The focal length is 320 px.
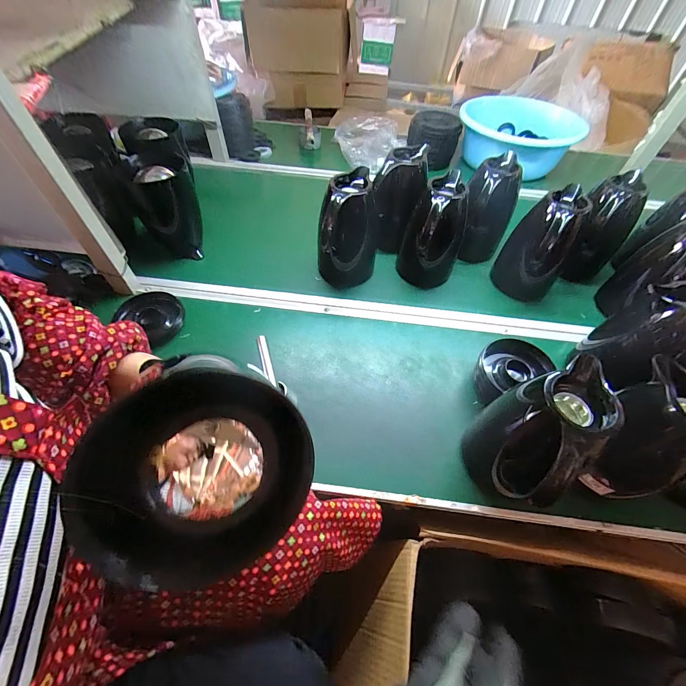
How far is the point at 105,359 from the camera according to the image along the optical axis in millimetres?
327

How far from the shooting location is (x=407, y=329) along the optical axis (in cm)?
64.3

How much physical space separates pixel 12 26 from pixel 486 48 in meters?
2.520

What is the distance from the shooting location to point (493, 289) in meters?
0.740

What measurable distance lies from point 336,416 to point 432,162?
3.144 ft

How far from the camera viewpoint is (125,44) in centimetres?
74.2

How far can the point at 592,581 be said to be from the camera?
0.503 m

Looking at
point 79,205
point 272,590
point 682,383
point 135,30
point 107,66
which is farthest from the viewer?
point 107,66

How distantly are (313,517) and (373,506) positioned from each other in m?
0.108

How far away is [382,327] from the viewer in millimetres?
643

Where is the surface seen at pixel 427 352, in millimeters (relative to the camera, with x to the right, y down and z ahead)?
(161, 17, 610)

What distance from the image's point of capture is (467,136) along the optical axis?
0.997 meters

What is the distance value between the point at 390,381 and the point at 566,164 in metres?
1.228

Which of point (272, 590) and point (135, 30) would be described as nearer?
point (272, 590)

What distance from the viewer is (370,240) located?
0.736m

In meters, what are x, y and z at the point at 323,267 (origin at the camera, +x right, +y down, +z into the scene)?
(-0.044, -0.171, 0.728)

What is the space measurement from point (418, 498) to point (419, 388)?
181 millimetres

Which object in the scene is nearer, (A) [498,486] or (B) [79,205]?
(A) [498,486]

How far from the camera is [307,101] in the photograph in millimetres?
1507

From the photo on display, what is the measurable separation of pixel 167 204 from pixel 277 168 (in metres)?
0.445

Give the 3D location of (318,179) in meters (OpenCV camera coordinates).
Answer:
(-0.073, -0.485, 0.949)

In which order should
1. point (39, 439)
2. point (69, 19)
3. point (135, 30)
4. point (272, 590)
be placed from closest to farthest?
point (39, 439)
point (272, 590)
point (69, 19)
point (135, 30)

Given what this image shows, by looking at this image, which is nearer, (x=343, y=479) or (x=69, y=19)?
(x=343, y=479)
